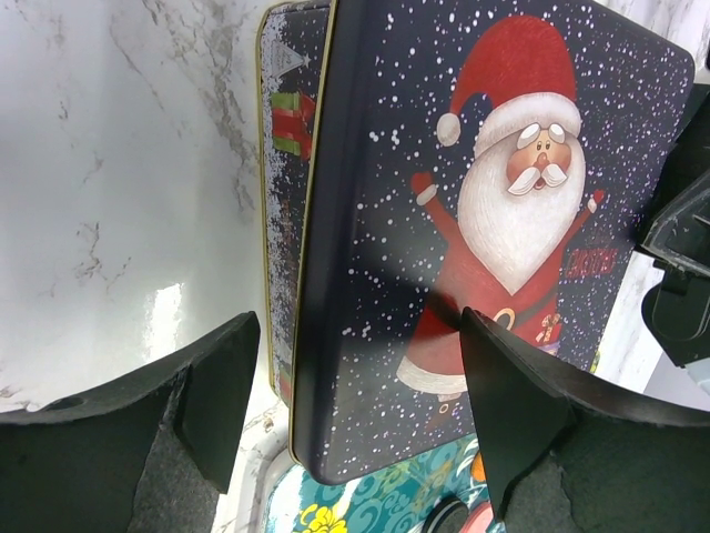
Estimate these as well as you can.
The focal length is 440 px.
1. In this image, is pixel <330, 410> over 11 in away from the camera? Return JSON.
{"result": false}
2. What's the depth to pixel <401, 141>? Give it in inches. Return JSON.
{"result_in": 4.5}
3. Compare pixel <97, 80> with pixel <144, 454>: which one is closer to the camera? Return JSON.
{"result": "pixel <144, 454>"}
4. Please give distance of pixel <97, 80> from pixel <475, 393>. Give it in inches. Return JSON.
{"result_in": 5.7}
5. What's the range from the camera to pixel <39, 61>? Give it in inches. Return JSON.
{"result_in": 4.5}
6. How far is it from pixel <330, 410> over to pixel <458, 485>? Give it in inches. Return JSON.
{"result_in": 11.4}
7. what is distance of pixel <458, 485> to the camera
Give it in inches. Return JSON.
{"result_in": 14.6}
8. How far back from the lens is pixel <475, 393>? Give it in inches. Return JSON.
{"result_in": 5.1}
